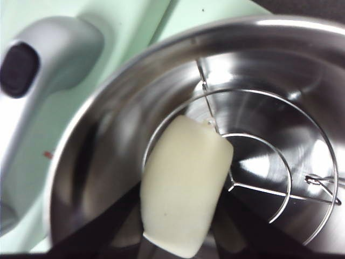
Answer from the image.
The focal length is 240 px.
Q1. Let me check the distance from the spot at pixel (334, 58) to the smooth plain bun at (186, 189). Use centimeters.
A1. roughly 7.3 cm

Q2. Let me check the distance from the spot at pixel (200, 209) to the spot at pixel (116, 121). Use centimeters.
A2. roughly 5.1 cm

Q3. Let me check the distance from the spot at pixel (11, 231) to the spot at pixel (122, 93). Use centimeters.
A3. roughly 13.8 cm

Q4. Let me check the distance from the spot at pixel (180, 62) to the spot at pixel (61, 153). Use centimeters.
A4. roughly 5.8 cm

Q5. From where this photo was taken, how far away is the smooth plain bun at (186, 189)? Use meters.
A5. roughly 0.091 m

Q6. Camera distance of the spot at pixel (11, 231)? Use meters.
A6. roughly 0.161 m

